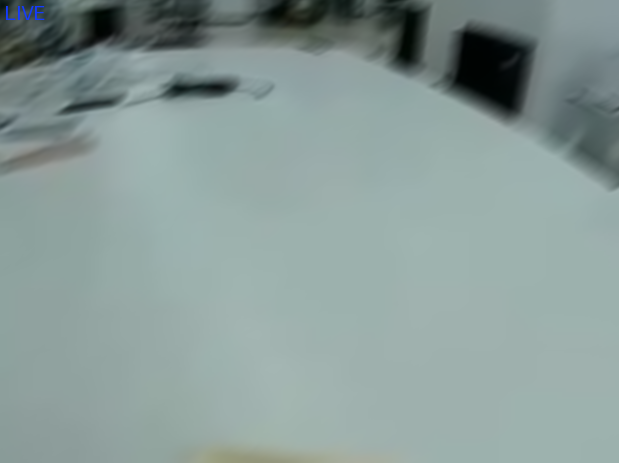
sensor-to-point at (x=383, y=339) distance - 15.8 inches
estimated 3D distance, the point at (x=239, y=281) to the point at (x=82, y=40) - 208.6 inches
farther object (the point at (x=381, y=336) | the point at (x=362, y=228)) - the point at (x=362, y=228)
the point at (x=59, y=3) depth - 180.0 inches
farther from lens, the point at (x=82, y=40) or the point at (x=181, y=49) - the point at (x=82, y=40)
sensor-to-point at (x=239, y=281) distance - 17.5 inches
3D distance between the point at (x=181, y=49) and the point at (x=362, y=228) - 45.8 inches
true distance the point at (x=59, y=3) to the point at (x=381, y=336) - 224.5 inches
